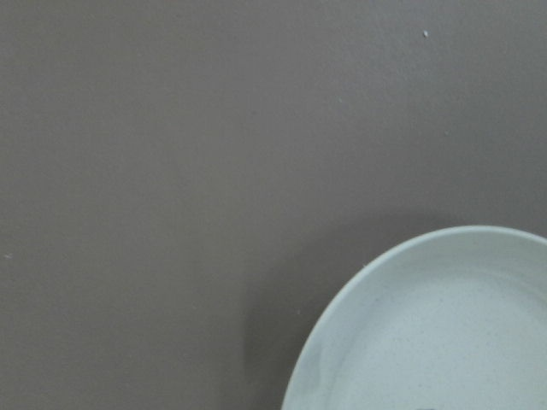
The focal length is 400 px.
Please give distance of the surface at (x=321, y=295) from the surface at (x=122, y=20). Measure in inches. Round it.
7
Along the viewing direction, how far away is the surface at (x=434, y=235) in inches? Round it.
7
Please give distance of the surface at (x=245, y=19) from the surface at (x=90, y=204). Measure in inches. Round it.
5
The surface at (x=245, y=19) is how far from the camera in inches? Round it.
9
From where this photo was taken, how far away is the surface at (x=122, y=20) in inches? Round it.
8
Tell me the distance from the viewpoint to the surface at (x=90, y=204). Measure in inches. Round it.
8
